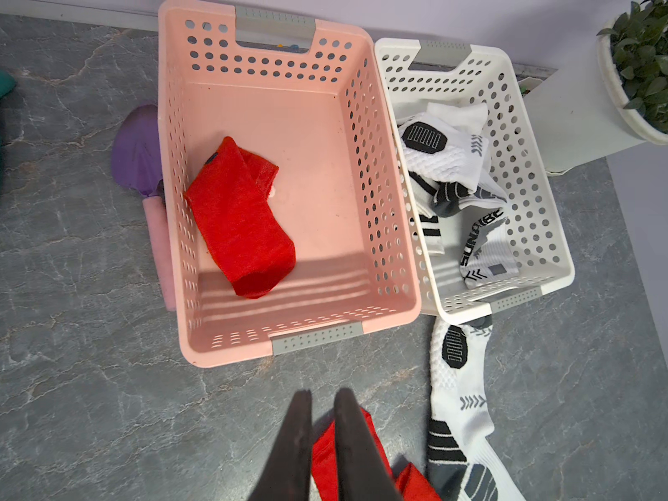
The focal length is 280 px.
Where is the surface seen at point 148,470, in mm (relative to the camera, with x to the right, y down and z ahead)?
(-168, 186, 246)

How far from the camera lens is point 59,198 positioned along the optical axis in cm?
25.3

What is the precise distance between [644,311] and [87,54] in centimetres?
89.6

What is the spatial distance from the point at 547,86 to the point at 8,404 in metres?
0.71

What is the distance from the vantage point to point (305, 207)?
0.34 meters

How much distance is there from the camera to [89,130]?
27.1 cm

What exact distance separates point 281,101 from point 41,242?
0.28 m

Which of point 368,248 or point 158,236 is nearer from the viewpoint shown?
point 158,236

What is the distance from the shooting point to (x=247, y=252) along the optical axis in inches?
11.05

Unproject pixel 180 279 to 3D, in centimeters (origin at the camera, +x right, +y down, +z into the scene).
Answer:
(-11.5, 2.0, 20.4)

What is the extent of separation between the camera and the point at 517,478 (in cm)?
38.1

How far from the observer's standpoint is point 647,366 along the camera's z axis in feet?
1.67

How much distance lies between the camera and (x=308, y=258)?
32.7 cm

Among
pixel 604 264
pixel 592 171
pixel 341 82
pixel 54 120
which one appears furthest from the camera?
pixel 592 171

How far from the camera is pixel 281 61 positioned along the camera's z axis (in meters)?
0.32

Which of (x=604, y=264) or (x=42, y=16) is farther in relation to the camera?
(x=604, y=264)

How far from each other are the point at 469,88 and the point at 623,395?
51.2 cm
